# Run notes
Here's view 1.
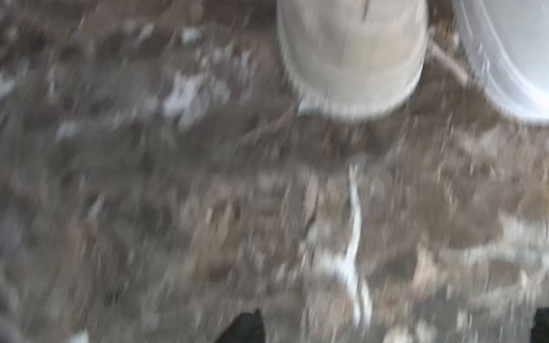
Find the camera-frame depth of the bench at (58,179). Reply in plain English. The bench at (58,179) has a depth from the camera of 247mm.
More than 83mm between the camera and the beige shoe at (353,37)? Yes.
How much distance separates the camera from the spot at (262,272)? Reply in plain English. The spot at (262,272) appears at a camera distance of 230mm.
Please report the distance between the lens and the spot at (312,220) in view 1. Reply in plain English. The scene depth at the spot at (312,220) in view 1 is 230mm.
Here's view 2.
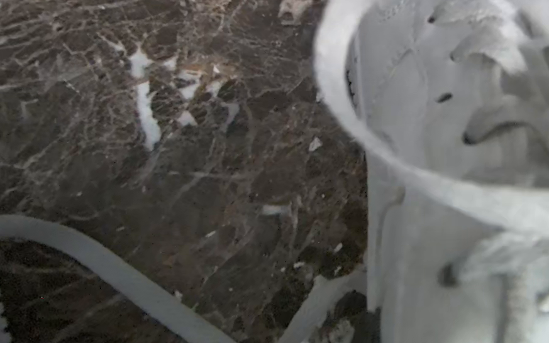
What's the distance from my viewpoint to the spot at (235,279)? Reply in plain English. The distance between the lens and the spot at (235,279) is 179mm.
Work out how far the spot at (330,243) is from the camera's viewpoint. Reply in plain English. The spot at (330,243) appears at a camera distance of 176mm.
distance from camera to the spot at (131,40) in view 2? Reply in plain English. The camera's distance to the spot at (131,40) in view 2 comes out to 191mm.
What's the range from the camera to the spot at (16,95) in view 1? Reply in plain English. Along the camera's viewing axis, the spot at (16,95) in view 1 is 255mm out.
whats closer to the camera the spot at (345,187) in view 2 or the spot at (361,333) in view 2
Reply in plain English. Of the two, the spot at (345,187) in view 2 and the spot at (361,333) in view 2, the one nearest the camera is the spot at (361,333) in view 2.
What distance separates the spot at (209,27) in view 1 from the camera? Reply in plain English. Measured from the camera, the spot at (209,27) in view 1 is 250mm away.
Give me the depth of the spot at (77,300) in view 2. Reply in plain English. Relative to the camera, the spot at (77,300) in view 2 sits at a depth of 184mm.
